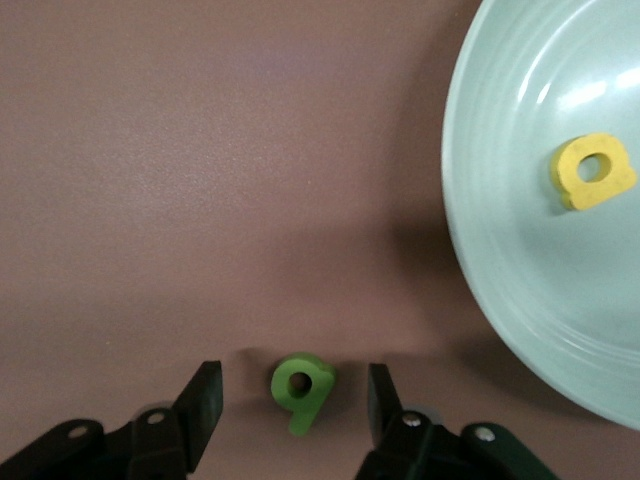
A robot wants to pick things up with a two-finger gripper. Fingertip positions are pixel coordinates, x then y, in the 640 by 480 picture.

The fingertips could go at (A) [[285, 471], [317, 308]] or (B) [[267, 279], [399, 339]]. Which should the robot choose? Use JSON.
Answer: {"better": "A", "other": "misses"}

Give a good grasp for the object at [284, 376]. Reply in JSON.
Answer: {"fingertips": [[248, 364], [344, 414]]}

